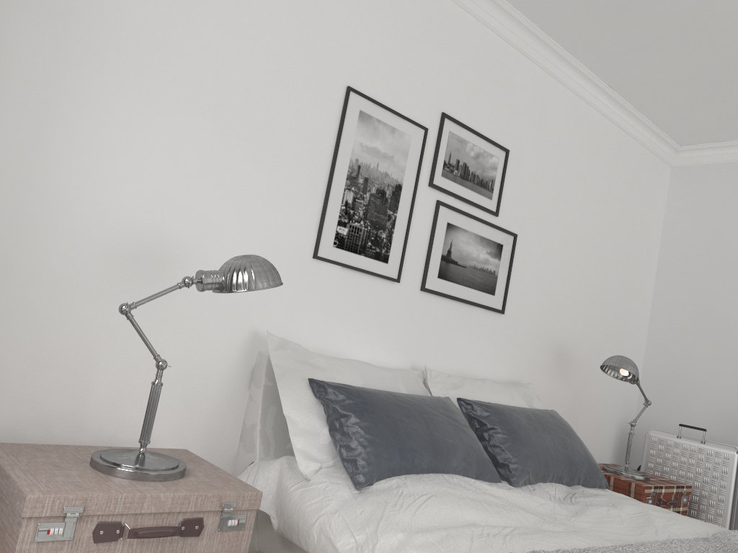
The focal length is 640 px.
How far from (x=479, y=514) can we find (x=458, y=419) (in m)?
0.60

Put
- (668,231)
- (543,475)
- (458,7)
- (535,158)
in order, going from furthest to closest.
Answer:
(668,231) → (535,158) → (458,7) → (543,475)

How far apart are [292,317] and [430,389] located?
829 mm

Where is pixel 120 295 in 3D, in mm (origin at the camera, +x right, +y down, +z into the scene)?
(-892, 69, 2295)

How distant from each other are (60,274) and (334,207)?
47.2 inches

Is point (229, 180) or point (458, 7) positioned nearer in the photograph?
point (229, 180)

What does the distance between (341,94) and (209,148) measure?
0.73 metres

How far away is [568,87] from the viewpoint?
411 cm

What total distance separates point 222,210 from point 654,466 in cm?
358

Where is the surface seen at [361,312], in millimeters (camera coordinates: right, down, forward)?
(-36, 174, 3054)

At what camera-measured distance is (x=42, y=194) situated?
2112 millimetres

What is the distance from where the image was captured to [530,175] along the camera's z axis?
3897 millimetres

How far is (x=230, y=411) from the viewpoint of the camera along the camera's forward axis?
8.57 ft

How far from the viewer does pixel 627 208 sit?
4.72m

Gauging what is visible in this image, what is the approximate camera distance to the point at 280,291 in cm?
274

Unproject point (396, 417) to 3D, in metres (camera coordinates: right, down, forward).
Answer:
(0.11, 0.54, 2.44)

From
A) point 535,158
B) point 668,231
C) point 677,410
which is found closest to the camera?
point 535,158

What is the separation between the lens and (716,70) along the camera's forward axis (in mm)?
3828

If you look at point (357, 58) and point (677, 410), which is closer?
point (357, 58)

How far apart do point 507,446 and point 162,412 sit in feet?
4.88

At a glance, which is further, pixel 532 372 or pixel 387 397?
pixel 532 372

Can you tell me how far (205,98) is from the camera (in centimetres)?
247

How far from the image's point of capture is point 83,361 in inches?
87.4
